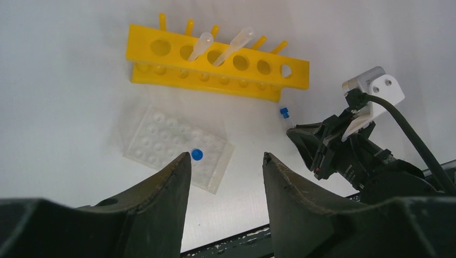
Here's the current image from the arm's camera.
Give the straight-line distance between the yellow tube rack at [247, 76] and the tool tip. Use centimetres. A rough figure will do.
16
How far must the fingertips go to be at the blue cap at [197, 152] (centimetres)? A rough figure will do.
12
